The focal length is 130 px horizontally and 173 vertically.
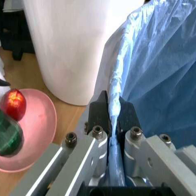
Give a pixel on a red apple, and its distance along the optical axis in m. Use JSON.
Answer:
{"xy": [14, 103], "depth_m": 0.380}

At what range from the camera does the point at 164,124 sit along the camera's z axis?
0.26m

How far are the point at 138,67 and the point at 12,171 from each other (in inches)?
15.00

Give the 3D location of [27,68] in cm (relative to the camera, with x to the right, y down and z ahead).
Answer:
(-28.1, -8.9, 52.6)

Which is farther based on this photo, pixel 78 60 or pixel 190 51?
pixel 78 60

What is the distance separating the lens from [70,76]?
0.40 meters

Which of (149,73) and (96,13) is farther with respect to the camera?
(96,13)

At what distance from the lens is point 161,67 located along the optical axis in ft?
0.68

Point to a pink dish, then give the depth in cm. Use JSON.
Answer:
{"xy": [30, 139], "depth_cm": 41.1}

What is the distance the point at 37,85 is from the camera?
50.2 centimetres

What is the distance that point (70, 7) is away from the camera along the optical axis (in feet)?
0.86

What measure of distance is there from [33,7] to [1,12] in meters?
0.39

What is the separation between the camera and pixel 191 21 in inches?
6.72

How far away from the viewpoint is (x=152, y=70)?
21.1 centimetres

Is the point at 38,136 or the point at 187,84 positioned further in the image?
the point at 38,136

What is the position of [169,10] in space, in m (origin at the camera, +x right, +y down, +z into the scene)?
(0.089, -0.082, 0.161)

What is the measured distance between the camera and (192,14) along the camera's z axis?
0.547 ft

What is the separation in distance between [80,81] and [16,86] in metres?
0.26

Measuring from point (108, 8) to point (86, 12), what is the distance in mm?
46
